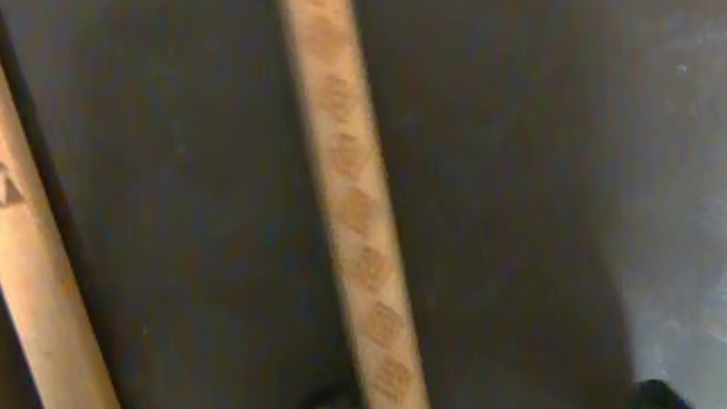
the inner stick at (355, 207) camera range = 92 millimeters.
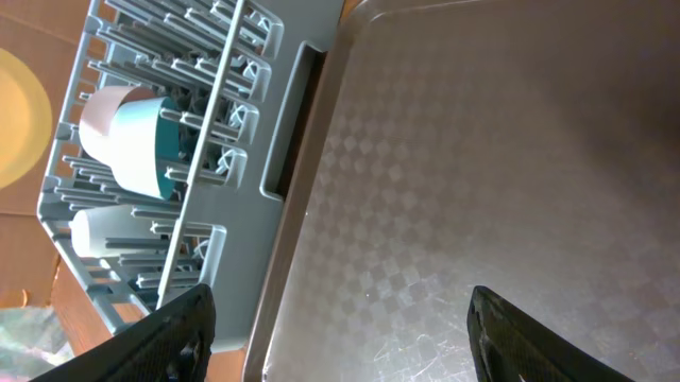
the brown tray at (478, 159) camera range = 234 millimeters.
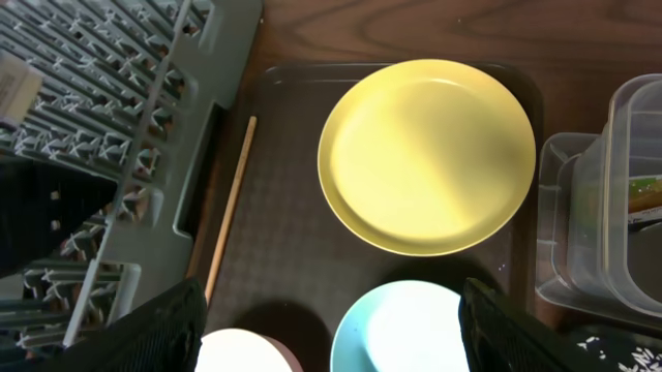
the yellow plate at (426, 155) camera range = 310 millimeters.
